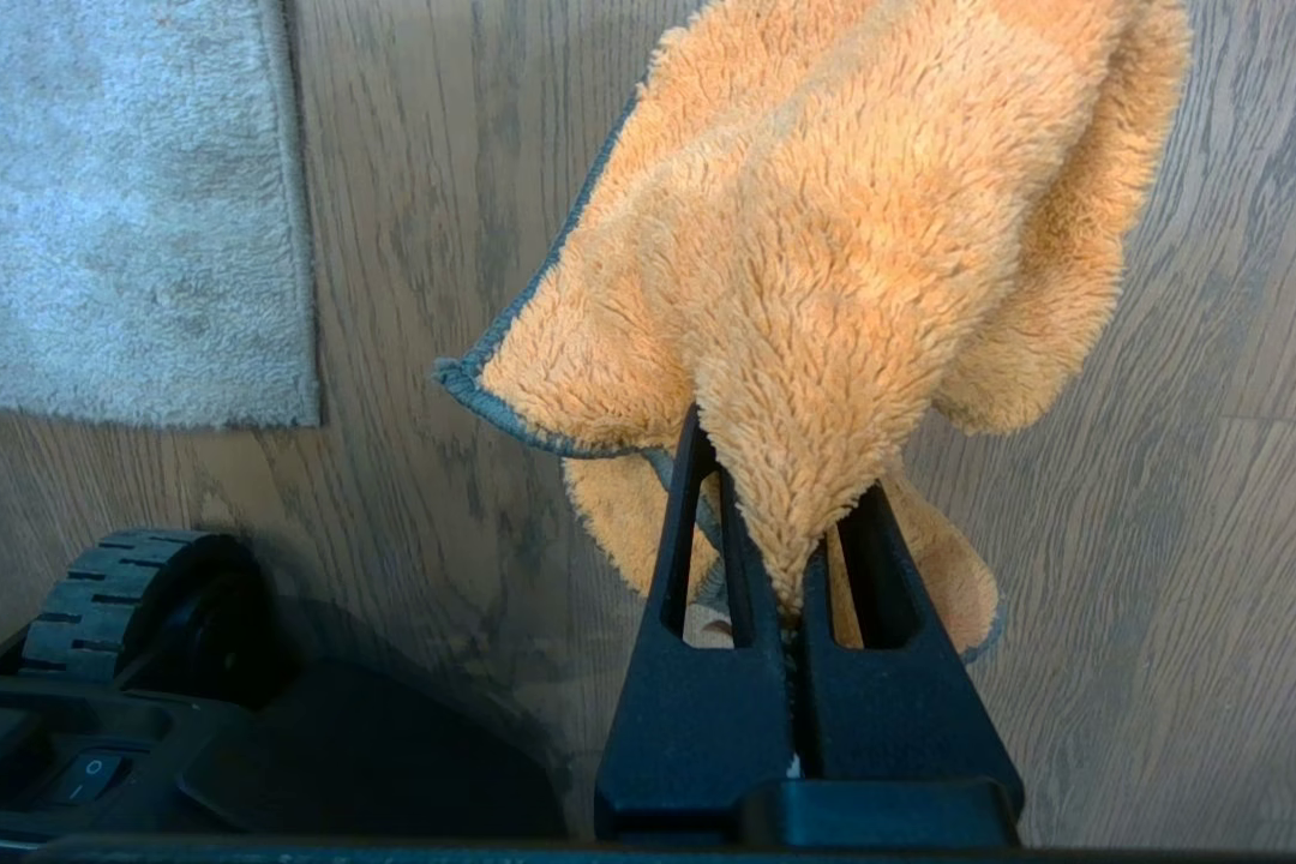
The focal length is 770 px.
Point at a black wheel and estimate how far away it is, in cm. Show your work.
Position in the image: (131, 577)
Edges: (91, 550), (154, 638)
Apparent size = sqrt((154 - 91)^2 + (638 - 550)^2) = 108 px
Actual size ≈ 5.9 cm
Distance from the camera = focal length * actual size / apparent size = 770 * 5.9 / 108 = 42.1 cm
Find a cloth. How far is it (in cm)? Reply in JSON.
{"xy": [120, 226], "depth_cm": 40.9}
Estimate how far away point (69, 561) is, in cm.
51.5
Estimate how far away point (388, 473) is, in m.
0.482
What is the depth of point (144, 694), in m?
0.395
